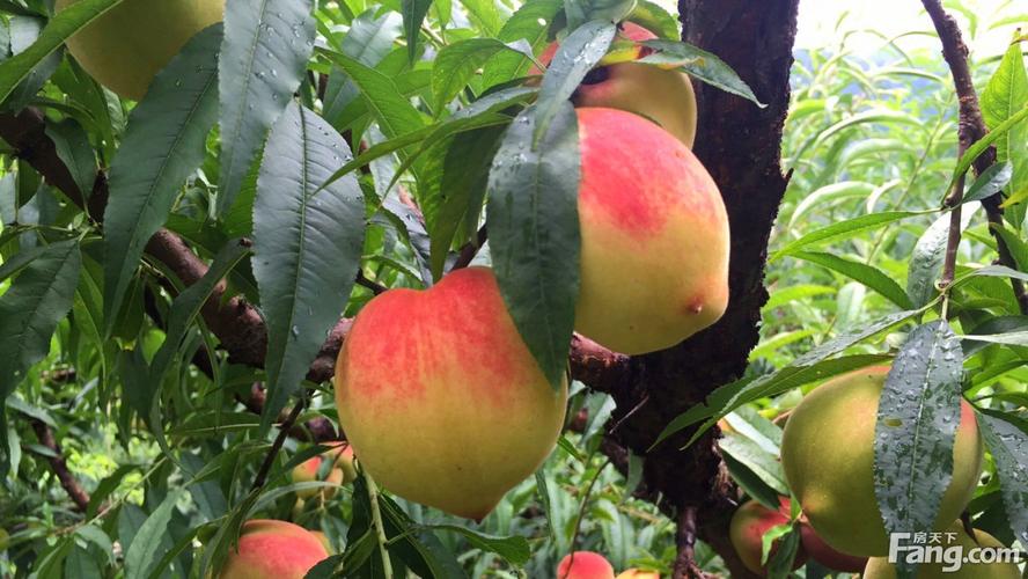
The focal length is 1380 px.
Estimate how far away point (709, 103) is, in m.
0.626
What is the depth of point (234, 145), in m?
0.464
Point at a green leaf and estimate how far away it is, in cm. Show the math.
Pixel: (303, 247)
Edges: (266, 427), (313, 112)
Span in pixels = sqrt((313 - 266)^2 + (427 - 112)^2) = 318 px
Physical span: about 11.2 cm
Distance from the camera = focal length * physical span / span in pixels = 1380 * 11.2 / 318 = 48.6 cm
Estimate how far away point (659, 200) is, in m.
0.468
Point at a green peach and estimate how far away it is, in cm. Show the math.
Pixel: (445, 395)
Edges: (396, 291), (496, 504)
Span in pixels = sqrt((496 - 396)^2 + (504 - 291)^2) = 235 px
Physical span: about 8.2 cm
Distance from the camera = focal length * physical span / span in pixels = 1380 * 8.2 / 235 = 48.2 cm
